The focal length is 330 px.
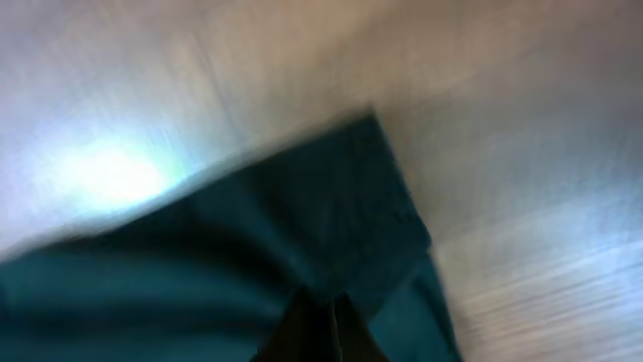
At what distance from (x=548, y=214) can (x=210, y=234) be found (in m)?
0.20

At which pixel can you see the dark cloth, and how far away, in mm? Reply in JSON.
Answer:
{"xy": [251, 241], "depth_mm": 200}

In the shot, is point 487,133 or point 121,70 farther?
point 121,70

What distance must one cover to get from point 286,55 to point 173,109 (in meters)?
0.08

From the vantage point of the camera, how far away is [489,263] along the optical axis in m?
0.19

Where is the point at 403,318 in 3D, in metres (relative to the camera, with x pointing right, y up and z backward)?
(0.049, -0.079, -0.186)

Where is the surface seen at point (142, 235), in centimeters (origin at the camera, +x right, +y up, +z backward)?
(-12.0, -3.8, -22.1)

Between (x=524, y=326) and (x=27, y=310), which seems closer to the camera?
(x=524, y=326)

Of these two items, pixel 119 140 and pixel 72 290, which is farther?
pixel 72 290

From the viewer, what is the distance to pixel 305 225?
0.613ft

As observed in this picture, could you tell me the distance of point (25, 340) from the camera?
0.866 feet

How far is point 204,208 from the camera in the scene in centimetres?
20.5

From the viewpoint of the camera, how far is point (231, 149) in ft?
0.66

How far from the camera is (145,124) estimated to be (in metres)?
0.21

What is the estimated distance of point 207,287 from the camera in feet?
0.70

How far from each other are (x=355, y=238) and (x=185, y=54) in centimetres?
14.7

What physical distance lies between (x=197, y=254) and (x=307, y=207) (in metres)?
0.08

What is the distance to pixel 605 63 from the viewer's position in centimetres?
15.7
